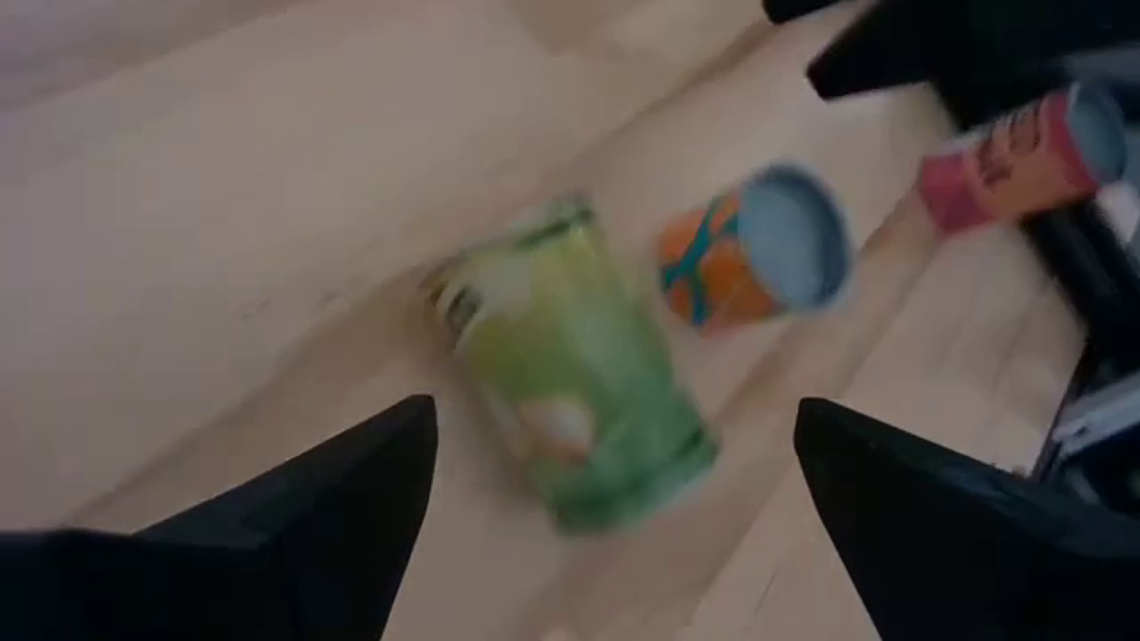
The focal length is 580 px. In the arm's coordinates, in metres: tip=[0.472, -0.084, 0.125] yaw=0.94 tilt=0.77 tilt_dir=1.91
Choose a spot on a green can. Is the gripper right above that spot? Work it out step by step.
Green can: pixel (579, 410)
Where the gripper would land: (439, 454)
Offset right in the picture ≈ 0.026 m
Offset up in the picture ≈ 0.012 m
Picture right, in the arm's axes = (cos(yaw), sin(yaw)) = (cos(0.94), sin(0.94)) = (0.590, 0.808)
Picture up, in the arm's axes = (-sin(yaw), cos(yaw)) = (-0.808, 0.590)
Move = offset right × picture right + offset up × picture up = 0.026 × (0.590, 0.808) + 0.012 × (-0.808, 0.590) = (0.006, 0.028) m
Target = tip + move = (0.472, -0.084) + (0.006, 0.028) = (0.478, -0.056) m
Length of the move = √(0.006² + 0.028²) = 0.029 m
Lined up (within 0.02 m)? 0.029 ≥ 0.02, so no
